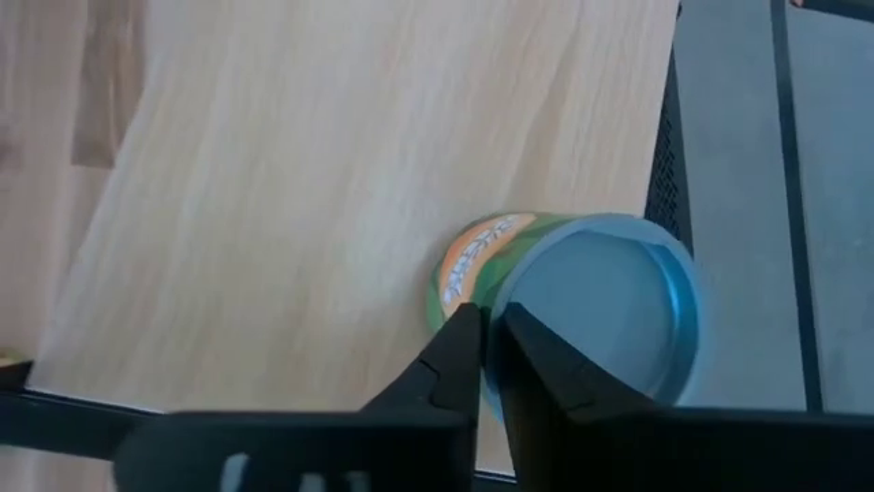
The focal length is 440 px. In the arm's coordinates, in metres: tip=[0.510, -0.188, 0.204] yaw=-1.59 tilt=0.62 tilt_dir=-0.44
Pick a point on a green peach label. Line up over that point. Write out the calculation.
Green peach label: pixel (516, 256)
Going straight down, the gripper lands at: (428, 326)
Offset right in the picture ≈ 0.007 m
Offset up in the picture ≈ 0.015 m
Picture right, in the arm's axes = (cos(yaw), sin(yaw)) = (cos(-1.59), sin(-1.59)) = (-0.019, -1.000)
Picture up, in the arm's axes = (-sin(yaw), cos(yaw)) = (1.000, -0.019)
Move = offset right × picture right + offset up × picture up = 0.007 × (-0.019, -1.000) + 0.015 × (1.000, -0.019) = (0.015, -0.007) m
New position = tip + move = (0.510, -0.188) + (0.015, -0.007) = (0.525, -0.195) m
Distance to move = √(0.015² + (-0.007)²) = 0.017 m
Lined up before moving (within 0.02 m)? 0.017 < 0.02, so yes
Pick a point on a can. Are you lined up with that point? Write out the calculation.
Can: pixel (470, 267)
Going straight down, the gripper lands at: (428, 326)
Offset right in the picture ≈ 0.003 m
Offset up in the picture ≈ 0.016 m
Picture right, in the arm's axes = (cos(yaw), sin(yaw)) = (cos(-1.59), sin(-1.59)) = (-0.019, -1.000)
Picture up, in the arm's axes = (-sin(yaw), cos(yaw)) = (1.000, -0.019)
Move = offset right × picture right + offset up × picture up = 0.003 × (-0.019, -1.000) + 0.016 × (1.000, -0.019) = (0.016, -0.003) m
New position = tip + move = (0.510, -0.188) + (0.016, -0.003) = (0.526, -0.191) m
Distance to move = √(0.016² + (-0.003)²) = 0.016 m
Lined up (within 0.02 m)? 0.016 < 0.02, so yes
